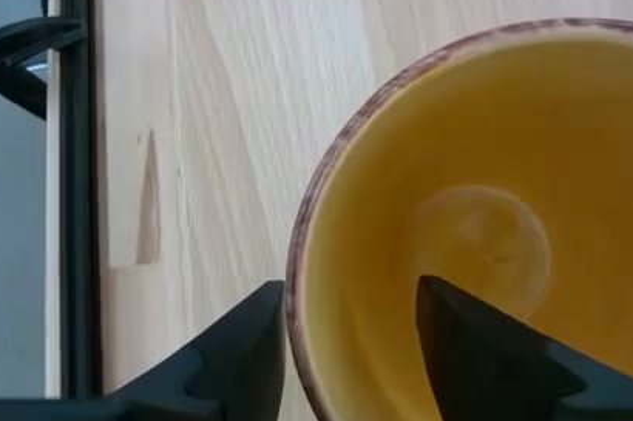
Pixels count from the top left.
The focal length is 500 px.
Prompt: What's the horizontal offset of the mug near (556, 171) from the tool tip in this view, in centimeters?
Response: 4.8 to the right

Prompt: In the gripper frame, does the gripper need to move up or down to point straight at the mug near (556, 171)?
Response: up

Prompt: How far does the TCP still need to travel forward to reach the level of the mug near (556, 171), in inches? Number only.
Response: 0.6

